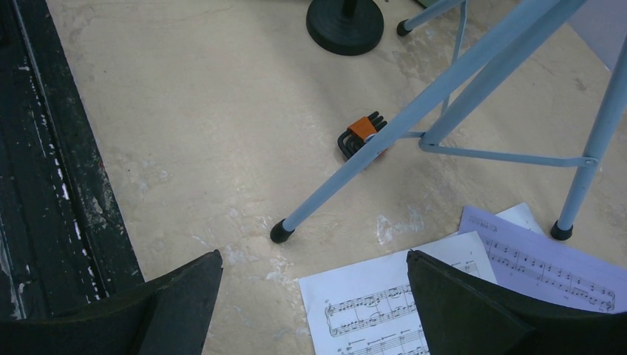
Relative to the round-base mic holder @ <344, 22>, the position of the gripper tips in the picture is lower.
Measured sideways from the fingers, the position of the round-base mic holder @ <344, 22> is 0.042 m right.
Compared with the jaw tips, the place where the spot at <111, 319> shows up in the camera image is lower.
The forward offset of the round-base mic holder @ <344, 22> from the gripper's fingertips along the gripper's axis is 0.381 m.
